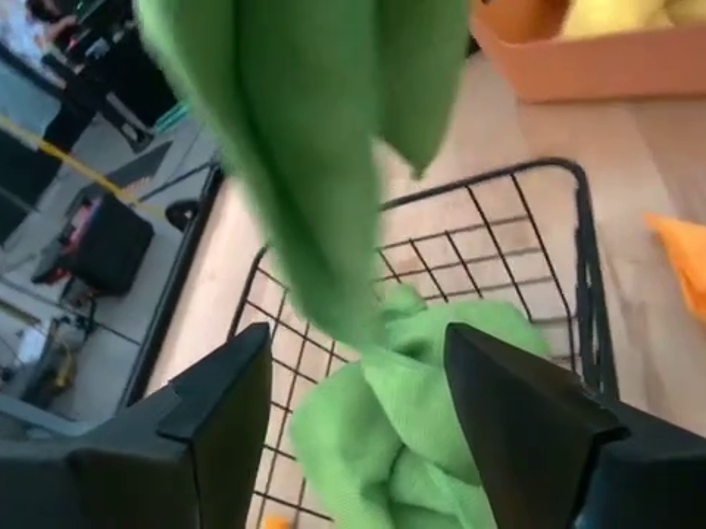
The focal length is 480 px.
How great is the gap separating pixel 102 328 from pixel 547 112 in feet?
10.844

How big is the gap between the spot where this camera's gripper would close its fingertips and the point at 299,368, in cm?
35.3

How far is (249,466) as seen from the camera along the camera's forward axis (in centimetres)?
8.2

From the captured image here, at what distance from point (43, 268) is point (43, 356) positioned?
0.593m

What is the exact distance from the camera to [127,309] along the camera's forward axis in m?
3.031

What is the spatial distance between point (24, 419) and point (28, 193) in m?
3.484

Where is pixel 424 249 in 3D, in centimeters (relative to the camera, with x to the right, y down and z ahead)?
(6.6, -1.4, 45.7)

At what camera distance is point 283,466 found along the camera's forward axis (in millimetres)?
393

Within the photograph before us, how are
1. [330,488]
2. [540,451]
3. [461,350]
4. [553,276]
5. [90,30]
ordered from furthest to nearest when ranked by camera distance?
[90,30]
[553,276]
[330,488]
[461,350]
[540,451]

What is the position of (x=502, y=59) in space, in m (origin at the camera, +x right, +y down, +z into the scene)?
(0.137, -0.189, 0.451)

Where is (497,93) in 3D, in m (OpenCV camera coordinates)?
(0.158, -0.188, 0.537)

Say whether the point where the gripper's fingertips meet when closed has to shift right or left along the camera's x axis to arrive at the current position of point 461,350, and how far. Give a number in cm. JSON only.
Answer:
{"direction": "right", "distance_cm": 2.0}

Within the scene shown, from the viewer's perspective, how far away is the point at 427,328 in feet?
0.905

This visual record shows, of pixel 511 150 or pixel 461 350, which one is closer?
pixel 461 350

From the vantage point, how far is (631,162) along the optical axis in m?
0.393

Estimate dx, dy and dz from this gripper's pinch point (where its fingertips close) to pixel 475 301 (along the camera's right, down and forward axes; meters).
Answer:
(0.069, 0.002, 0.174)

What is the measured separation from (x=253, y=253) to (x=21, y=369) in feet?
10.402

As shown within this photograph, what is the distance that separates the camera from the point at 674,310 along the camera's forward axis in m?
0.312

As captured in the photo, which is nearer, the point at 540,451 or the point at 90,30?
the point at 540,451

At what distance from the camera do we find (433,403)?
0.809 feet

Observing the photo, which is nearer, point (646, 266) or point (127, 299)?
point (646, 266)

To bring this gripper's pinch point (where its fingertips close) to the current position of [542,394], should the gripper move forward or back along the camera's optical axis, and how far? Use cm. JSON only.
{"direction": "back", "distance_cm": 3.7}

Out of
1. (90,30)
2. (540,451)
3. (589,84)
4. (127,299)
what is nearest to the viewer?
(540,451)

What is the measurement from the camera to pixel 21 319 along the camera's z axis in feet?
10.674

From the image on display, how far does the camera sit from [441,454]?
0.238m

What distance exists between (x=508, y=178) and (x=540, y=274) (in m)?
0.116

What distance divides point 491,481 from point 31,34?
18.307ft
